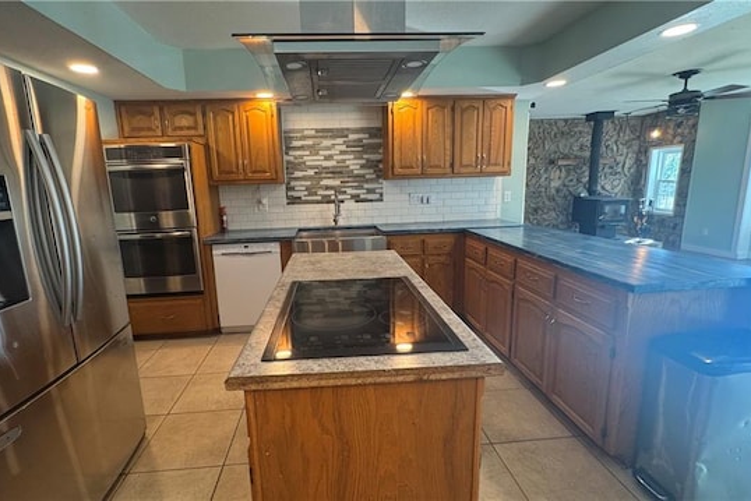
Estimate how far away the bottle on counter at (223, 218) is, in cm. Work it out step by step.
Endpoints: (221, 205), (224, 232)
Real size ≈ 28.5 cm
Apparent size = √((224 − 221)² + (232 − 205)²) = 27 px
Focal length ≈ 380 px
Depth = focal length × real size ÷ apparent size = 380 × 28.5 ÷ 27 = 401.1 cm
